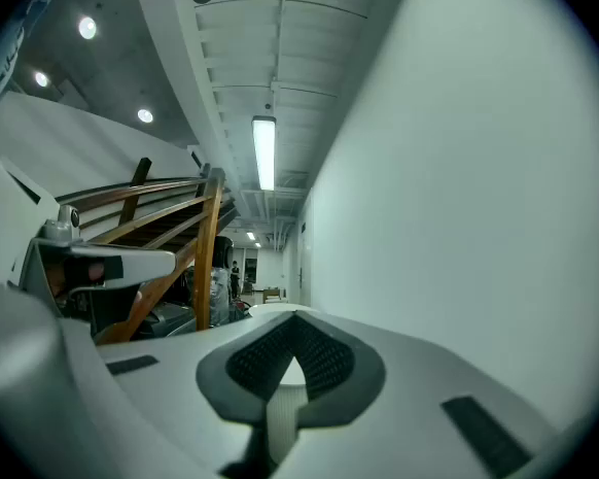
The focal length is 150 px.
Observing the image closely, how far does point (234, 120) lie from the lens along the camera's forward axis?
1162 millimetres

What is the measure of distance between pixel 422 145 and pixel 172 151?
340.8 cm

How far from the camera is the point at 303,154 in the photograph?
1648 millimetres

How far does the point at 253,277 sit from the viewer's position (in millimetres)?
4834

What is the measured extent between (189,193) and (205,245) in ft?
7.625

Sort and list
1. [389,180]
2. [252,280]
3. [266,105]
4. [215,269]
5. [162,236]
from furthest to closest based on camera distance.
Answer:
[252,280] → [215,269] → [266,105] → [162,236] → [389,180]

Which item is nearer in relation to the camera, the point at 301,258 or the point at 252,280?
the point at 301,258

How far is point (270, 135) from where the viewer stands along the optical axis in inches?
41.98

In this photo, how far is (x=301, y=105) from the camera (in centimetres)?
105.5

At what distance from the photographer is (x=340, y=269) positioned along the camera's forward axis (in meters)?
0.927

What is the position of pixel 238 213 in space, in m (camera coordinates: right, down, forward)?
(-1.263, -0.530, 3.045)

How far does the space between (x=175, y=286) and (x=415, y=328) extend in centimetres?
210.2

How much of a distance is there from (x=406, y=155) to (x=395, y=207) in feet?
0.589

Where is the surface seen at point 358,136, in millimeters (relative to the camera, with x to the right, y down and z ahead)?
(316, -544, 706)

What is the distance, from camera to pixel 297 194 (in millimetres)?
2185

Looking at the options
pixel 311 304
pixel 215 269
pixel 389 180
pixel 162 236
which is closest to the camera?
pixel 389 180

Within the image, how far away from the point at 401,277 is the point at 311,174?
169.4 centimetres

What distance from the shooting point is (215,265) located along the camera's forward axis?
96.69 inches

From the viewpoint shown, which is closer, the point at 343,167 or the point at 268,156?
the point at 343,167

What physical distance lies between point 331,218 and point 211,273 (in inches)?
59.59

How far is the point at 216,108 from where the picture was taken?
3.253 feet

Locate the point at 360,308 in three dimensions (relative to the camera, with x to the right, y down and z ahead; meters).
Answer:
(0.286, 0.322, 0.667)

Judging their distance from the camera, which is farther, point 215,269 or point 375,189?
point 215,269
